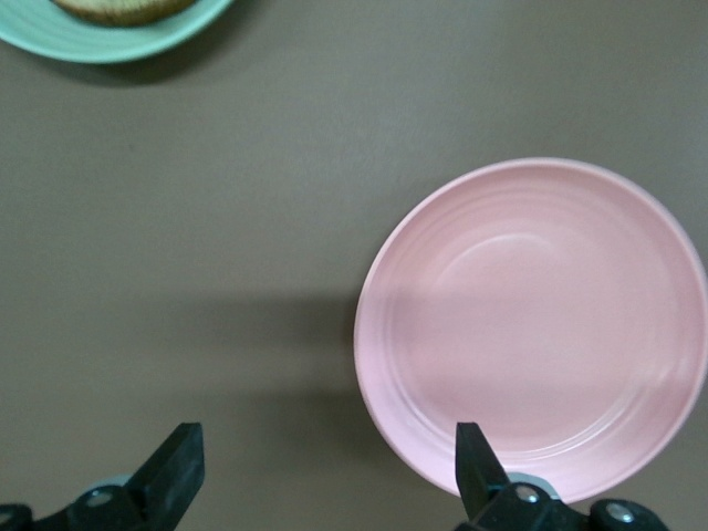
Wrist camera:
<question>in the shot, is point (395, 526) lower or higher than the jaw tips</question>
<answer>lower</answer>
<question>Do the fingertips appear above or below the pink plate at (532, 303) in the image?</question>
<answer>below</answer>
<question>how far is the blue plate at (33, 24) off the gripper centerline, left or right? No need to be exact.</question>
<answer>left: 165 mm</answer>
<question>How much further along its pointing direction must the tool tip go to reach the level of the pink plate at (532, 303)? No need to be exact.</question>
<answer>96 mm</answer>
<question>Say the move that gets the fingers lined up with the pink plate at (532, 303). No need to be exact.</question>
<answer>right: 115 mm, then up: 34 mm</answer>
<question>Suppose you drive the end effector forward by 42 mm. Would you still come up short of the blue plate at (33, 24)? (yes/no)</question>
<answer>yes</answer>
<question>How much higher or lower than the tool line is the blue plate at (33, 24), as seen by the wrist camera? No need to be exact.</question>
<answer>up: 188 mm</answer>
